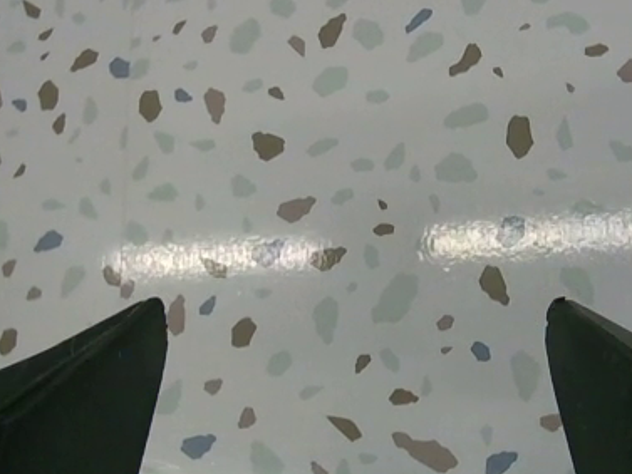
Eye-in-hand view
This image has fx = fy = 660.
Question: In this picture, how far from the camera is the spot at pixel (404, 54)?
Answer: 32.9 cm

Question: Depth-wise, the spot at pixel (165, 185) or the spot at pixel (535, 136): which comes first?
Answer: the spot at pixel (535, 136)

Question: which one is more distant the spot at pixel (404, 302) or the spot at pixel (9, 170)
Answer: the spot at pixel (9, 170)

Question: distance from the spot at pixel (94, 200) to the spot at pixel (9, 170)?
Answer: 6.5 cm

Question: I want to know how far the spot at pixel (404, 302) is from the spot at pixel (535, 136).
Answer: 9.9 cm

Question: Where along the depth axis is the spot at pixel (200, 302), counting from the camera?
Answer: 34.5 cm

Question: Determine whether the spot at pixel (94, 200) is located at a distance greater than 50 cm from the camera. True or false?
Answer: false

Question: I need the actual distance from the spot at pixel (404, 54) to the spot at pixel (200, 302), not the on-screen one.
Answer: 16.4 cm

